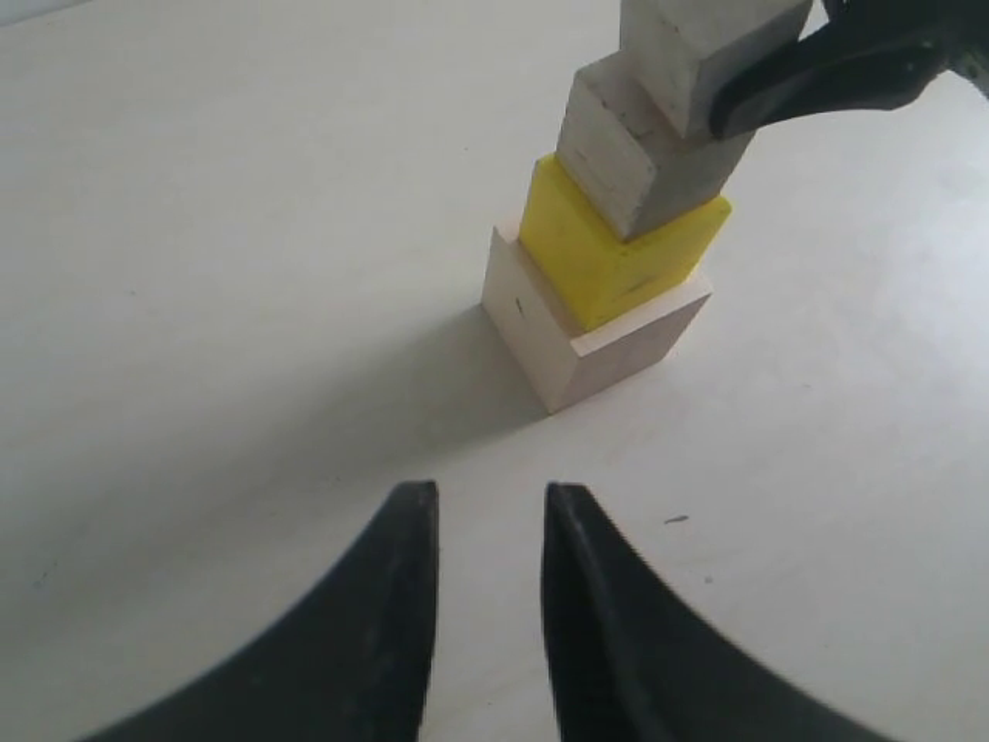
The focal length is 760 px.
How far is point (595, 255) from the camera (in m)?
0.309
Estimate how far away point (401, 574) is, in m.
0.095
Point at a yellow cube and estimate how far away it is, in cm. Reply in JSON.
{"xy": [603, 277], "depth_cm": 31.3}
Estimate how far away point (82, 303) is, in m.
0.424
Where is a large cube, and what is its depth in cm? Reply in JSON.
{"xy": [643, 173], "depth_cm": 26.7}
